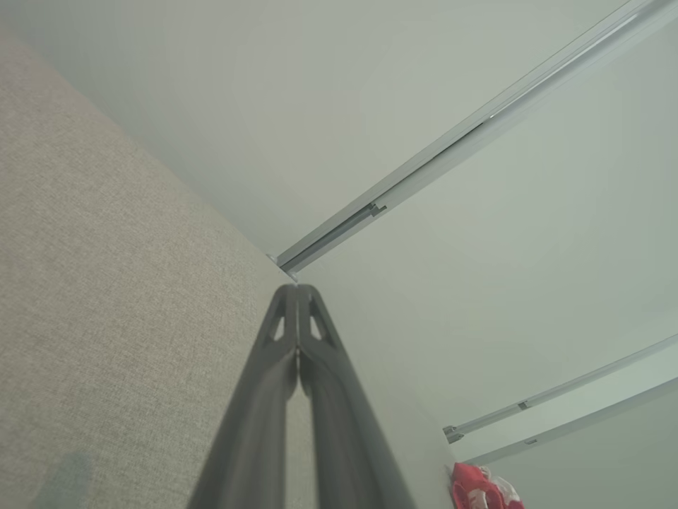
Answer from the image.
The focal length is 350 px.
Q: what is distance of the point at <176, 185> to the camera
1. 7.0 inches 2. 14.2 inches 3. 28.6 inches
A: 2.
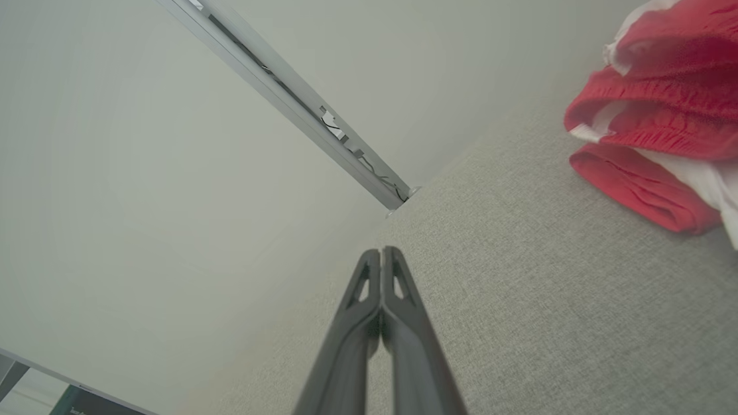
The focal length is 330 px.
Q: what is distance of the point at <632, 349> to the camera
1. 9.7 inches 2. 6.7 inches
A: 2.
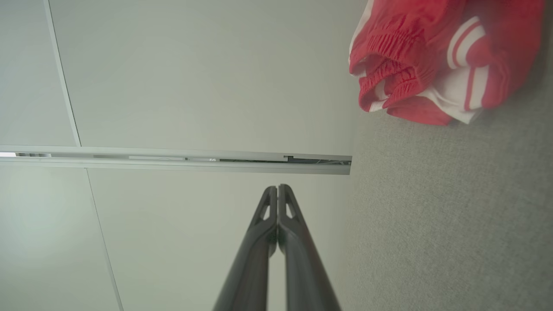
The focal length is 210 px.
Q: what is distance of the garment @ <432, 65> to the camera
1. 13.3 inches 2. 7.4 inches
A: 2.
